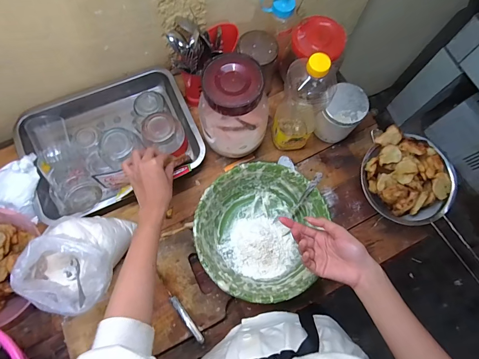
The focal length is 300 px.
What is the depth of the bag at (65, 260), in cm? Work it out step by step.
Opposite edges: (98, 216), (50, 313)
True size: about 18.1 cm
Size in the image = sqrt((98 - 50)^2 + (313 - 216)^2) = 108 px
Distance = focal length * true size / size in the image = 300 * 18.1 / 108 = 50.3 cm
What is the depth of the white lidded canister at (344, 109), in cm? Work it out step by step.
Opposite edges: (357, 85), (325, 142)
True size: about 13.7 cm
Size in the image = sqrt((357 - 325)^2 + (142 - 85)^2) = 65 px
Distance = focal length * true size / size in the image = 300 * 13.7 / 65 = 63.2 cm
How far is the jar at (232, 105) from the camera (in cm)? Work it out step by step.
Opposite edges: (232, 52), (232, 158)
True size: about 19.6 cm
Size in the image = 158 - 52 = 106 px
Distance = focal length * true size / size in the image = 300 * 19.6 / 106 = 55.5 cm
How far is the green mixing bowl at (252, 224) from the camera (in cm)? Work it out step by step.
Opposite edges: (261, 161), (261, 304)
True size: about 26.7 cm
Size in the image = 304 - 161 = 143 px
Distance = focal length * true size / size in the image = 300 * 26.7 / 143 = 56.0 cm
